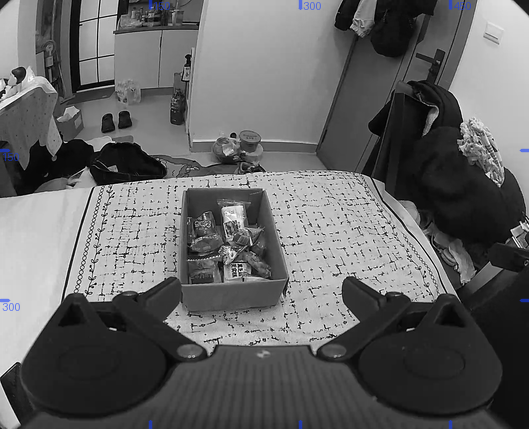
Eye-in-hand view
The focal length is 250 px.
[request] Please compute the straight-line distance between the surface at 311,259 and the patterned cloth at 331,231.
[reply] 10.1 centimeters
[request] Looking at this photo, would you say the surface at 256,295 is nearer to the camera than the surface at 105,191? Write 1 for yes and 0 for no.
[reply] 1
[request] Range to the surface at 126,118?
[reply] 158.5 centimeters
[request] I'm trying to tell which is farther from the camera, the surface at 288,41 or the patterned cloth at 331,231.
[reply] The surface at 288,41
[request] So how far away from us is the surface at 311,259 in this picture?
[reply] 49.4 centimeters
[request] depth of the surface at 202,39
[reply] 104.0 centimeters
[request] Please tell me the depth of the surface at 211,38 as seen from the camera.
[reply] 104.8 centimeters
